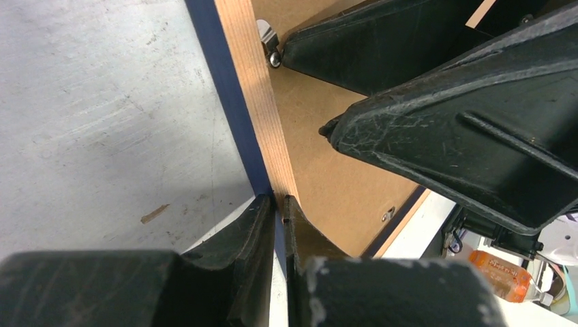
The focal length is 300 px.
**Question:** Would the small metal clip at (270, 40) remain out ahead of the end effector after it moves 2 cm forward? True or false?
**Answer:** true

